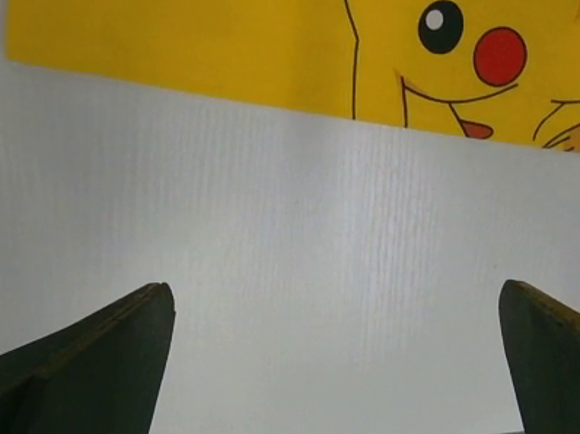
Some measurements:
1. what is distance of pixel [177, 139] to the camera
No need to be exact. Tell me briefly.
Roughly 31 cm.
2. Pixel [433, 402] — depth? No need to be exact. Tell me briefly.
Its depth is about 38 cm.
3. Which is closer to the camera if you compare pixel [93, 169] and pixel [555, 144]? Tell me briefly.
pixel [93, 169]
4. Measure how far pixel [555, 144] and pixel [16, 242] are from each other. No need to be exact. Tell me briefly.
About 32 cm.
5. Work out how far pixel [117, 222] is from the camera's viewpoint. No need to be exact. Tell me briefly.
I'd estimate 31 cm.
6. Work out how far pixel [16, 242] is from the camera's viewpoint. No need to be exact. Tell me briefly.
About 30 cm.
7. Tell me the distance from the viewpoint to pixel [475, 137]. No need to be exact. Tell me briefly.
The camera is 34 cm from pixel [475, 137].
